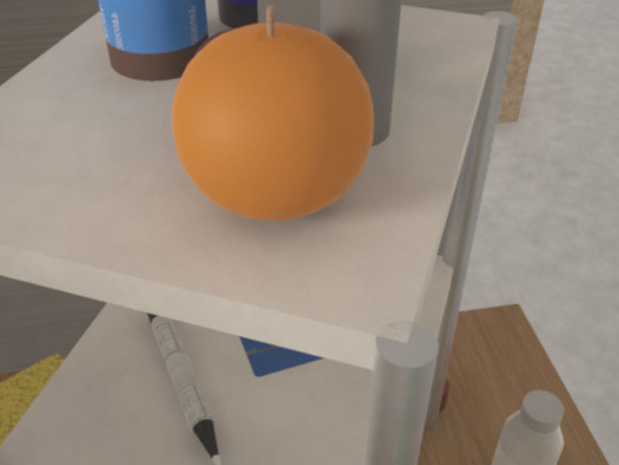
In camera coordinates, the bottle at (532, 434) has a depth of 54.3 cm.
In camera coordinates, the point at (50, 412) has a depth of 43.6 cm.
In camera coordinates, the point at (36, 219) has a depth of 27.8 cm.
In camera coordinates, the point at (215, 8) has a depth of 42.9 cm.
